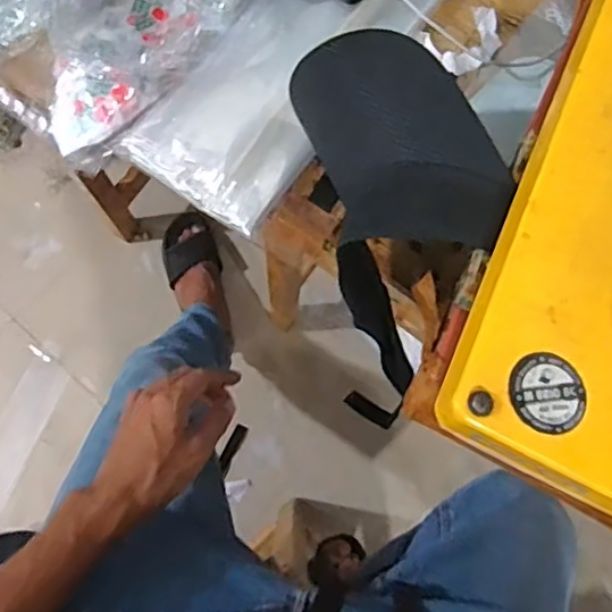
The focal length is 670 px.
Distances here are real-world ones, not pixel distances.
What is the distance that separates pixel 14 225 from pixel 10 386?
1.055 ft

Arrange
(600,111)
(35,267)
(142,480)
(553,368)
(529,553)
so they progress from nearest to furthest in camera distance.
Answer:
(553,368), (600,111), (142,480), (529,553), (35,267)

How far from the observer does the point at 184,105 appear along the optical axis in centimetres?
58.8

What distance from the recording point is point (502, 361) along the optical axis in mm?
374

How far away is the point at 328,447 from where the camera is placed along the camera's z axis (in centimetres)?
130.9

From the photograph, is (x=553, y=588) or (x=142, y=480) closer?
(x=142, y=480)

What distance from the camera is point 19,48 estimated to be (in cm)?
59.8

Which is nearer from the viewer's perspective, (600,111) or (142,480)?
(600,111)

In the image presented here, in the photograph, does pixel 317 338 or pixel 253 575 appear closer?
pixel 253 575

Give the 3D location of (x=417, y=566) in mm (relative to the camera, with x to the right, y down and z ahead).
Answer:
(101, 229, 646)

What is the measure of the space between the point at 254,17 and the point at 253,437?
0.864 m

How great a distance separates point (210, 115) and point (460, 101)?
224 millimetres

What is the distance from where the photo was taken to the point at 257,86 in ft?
1.902

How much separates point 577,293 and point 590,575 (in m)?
1.063

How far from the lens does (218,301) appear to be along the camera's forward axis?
129.4 cm

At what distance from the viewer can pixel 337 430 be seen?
1.334 meters

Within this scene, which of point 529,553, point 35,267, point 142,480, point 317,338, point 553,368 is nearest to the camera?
point 553,368

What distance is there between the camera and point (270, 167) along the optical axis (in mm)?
577

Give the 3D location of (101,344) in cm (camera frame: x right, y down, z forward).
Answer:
(-40.7, 6.9, 136.5)

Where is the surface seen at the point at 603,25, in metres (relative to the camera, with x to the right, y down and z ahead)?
(0.207, -0.195, 0.436)

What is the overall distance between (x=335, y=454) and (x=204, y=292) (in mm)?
391

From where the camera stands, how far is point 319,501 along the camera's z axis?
1.302 metres

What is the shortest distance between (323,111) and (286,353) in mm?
966
